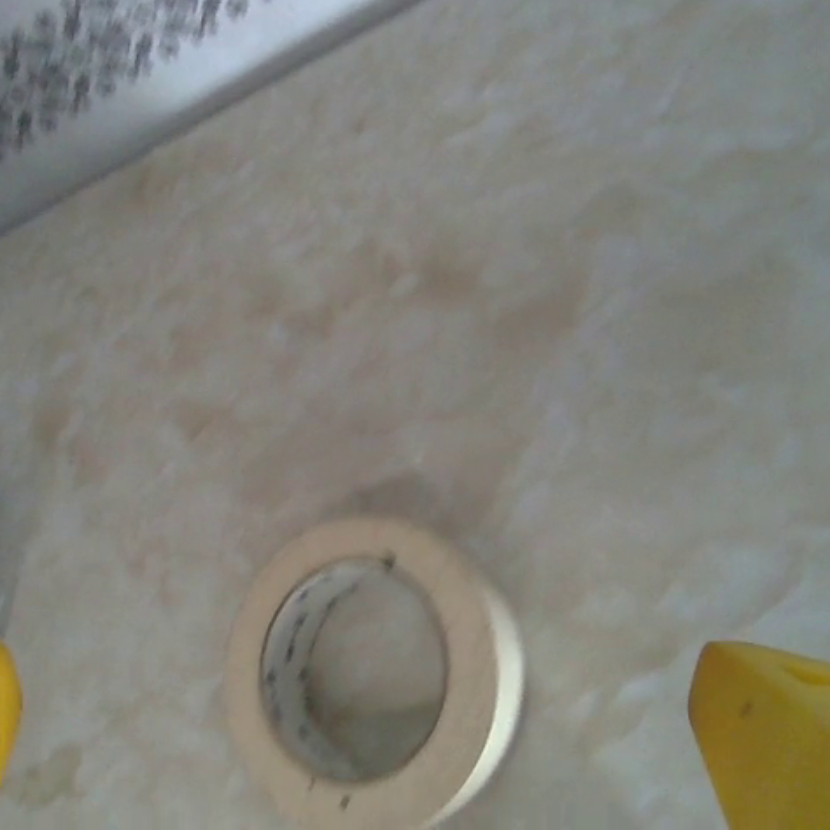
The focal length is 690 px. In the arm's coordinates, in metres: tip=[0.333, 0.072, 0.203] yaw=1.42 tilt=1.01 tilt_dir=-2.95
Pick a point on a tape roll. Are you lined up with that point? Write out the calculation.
Tape roll: at (370, 673)
Spot straight below the gripper: (606, 729)
Gap right in the image ≈ -0.092 m
Gap up in the image ≈ 0.024 m
Image right, in the arm's axes = (cos(yaw), sin(yaw)) = (cos(1.42), sin(1.42)) = (0.150, 0.989)
Image up, in the arm's axes = (-sin(yaw), cos(yaw)) = (-0.989, 0.150)
Move = gap right * image right + gap up * image up = -0.092 * (0.150, 0.989) + 0.024 * (-0.989, 0.150) = (-0.038, -0.087) m
Target = tip + move = (0.333, 0.072) + (-0.038, -0.087) = (0.295, -0.015) m
Distance to move = sqrt((-0.038)^2 + (-0.087)^2) = 0.095 m
Lined up (within 0.02 m)? 0.095 >= 0.02, so no
